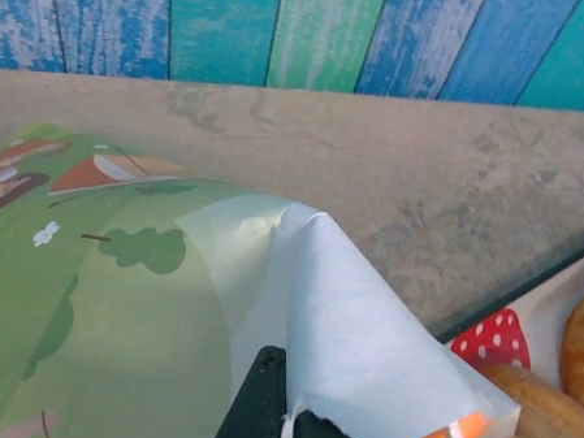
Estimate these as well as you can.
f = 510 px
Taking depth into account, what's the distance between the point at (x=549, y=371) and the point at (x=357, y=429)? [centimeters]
34.1 cm.
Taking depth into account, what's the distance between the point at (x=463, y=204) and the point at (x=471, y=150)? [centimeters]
7.6 cm.
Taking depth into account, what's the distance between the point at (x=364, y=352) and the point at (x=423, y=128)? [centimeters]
44.1 cm.
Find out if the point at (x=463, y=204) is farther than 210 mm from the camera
Yes.
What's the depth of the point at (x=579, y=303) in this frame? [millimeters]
378 mm.
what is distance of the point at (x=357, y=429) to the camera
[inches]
2.8 in.
